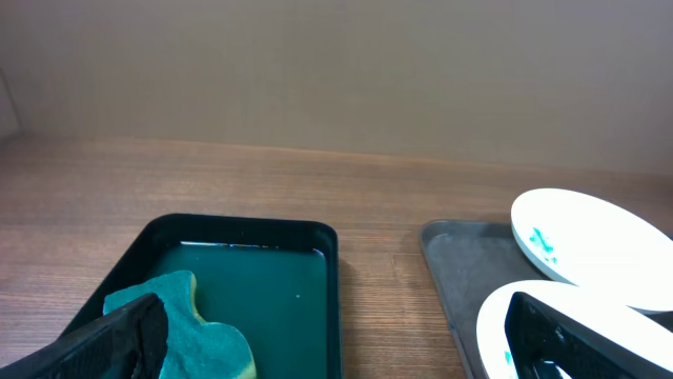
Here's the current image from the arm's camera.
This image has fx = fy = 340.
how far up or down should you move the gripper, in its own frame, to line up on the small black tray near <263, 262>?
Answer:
Shift 14.5 cm down.
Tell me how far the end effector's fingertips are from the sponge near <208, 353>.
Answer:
Looks like 17.1 cm.
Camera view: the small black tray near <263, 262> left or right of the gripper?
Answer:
For the small black tray near <263, 262>, it's left.
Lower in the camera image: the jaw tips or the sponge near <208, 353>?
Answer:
The sponge near <208, 353> is lower in the camera image.
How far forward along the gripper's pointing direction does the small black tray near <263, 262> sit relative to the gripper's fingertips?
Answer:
20.7 cm.
